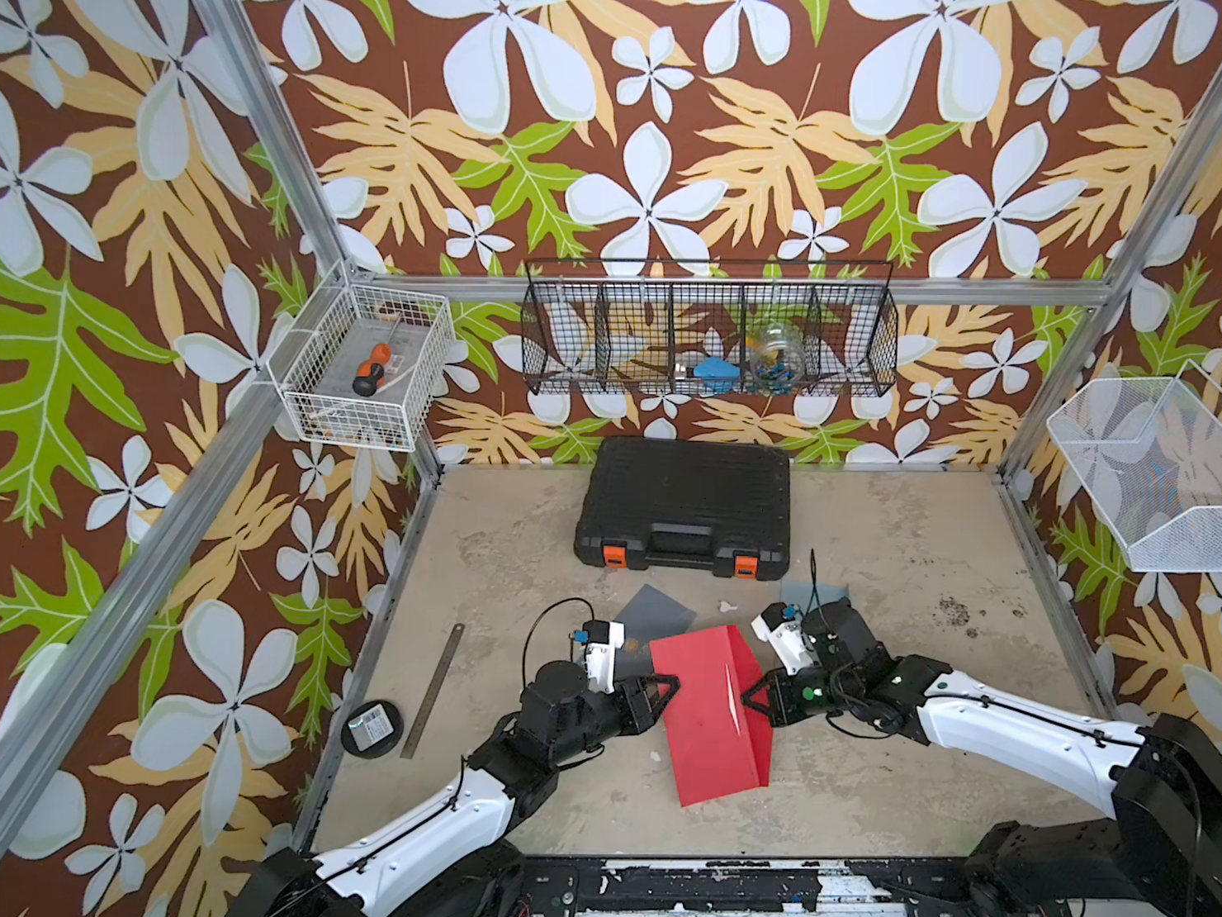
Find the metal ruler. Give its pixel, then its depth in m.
(422, 716), 0.911 m
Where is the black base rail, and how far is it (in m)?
(639, 895), 0.765 m
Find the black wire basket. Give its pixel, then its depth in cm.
(637, 326), 98.3 cm
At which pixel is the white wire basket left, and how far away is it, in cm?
(361, 366), 82.2 cm
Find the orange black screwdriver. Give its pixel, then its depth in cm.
(371, 375), 80.8 cm
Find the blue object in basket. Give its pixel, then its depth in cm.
(718, 376), 95.9 cm
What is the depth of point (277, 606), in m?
0.80
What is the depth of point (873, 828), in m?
0.82
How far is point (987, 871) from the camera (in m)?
0.65
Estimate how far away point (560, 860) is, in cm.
79.4
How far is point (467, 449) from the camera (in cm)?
124.1
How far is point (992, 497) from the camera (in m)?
1.22
